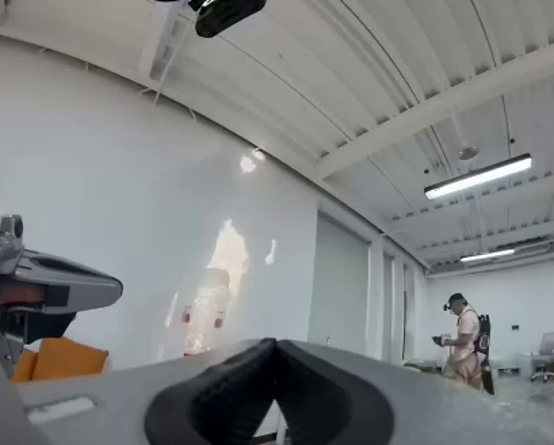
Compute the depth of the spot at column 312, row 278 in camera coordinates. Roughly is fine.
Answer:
210 cm
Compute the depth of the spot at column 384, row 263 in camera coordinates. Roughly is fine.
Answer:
357 cm
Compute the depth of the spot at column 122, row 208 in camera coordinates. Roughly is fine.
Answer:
119 cm
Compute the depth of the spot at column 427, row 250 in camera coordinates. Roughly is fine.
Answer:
381 cm
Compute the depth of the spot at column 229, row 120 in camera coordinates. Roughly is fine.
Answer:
176 cm
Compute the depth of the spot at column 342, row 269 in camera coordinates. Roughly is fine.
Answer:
272 cm
